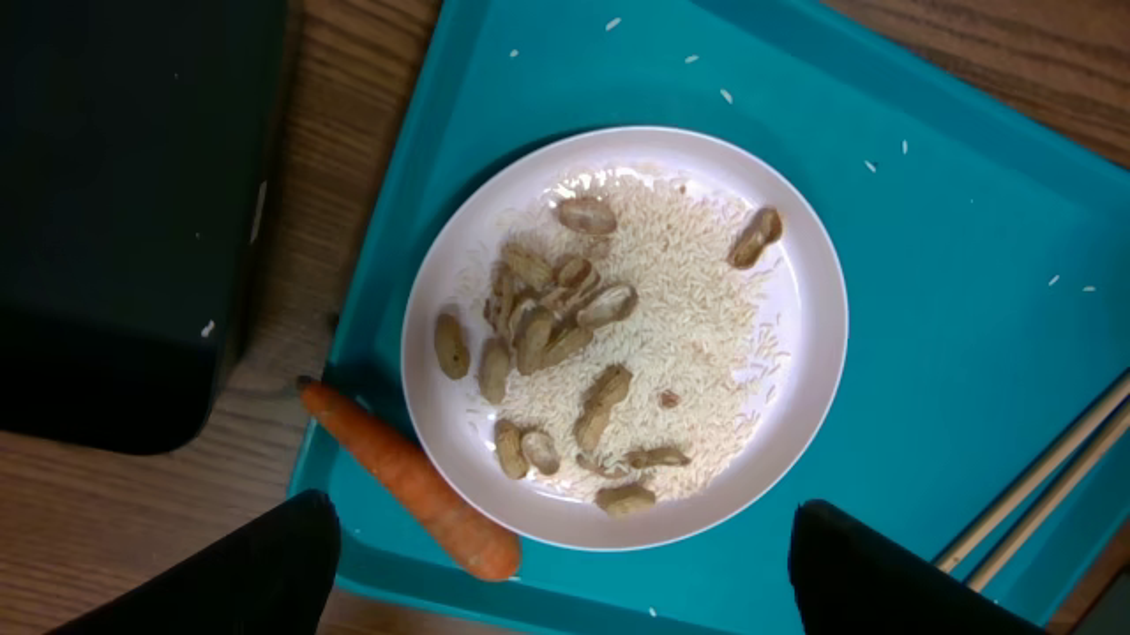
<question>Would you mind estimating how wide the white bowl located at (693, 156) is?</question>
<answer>18.4 cm</answer>
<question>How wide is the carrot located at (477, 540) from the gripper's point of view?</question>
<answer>2.1 cm</answer>
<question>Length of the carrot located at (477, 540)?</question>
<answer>12.4 cm</answer>
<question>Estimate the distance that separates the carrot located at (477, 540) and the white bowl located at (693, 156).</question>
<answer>18.2 cm</answer>
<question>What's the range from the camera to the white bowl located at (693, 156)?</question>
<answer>22.2 cm</answer>
